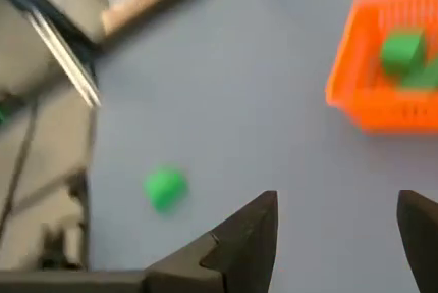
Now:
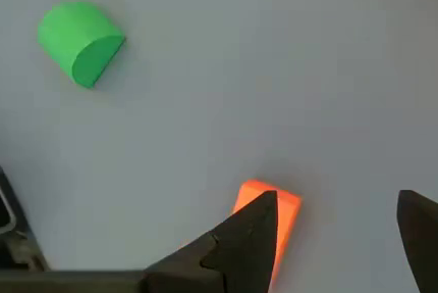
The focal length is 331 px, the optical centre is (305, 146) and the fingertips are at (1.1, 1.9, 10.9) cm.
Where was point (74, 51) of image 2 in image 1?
[160, 191]
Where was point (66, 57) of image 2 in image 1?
[155, 193]
